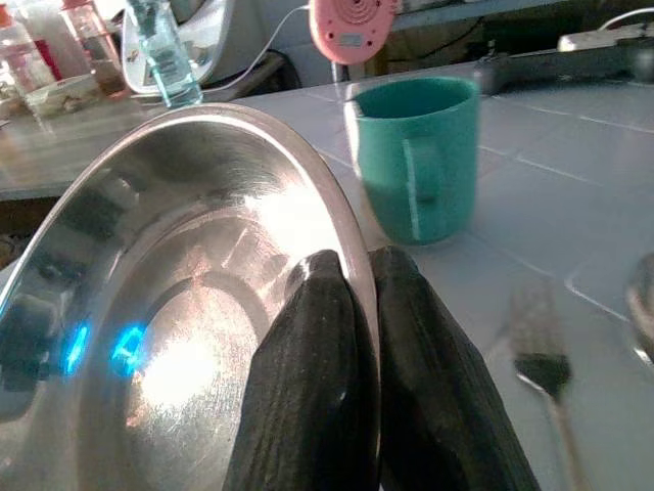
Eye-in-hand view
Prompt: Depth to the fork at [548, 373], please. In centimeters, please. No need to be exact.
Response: 18

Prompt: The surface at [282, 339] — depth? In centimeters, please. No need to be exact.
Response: 7

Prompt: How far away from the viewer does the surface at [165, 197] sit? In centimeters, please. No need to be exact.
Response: 16

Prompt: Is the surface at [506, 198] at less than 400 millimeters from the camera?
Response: Yes.

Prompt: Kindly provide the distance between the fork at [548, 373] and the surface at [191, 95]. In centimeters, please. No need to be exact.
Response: 72

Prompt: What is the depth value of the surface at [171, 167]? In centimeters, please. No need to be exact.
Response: 15

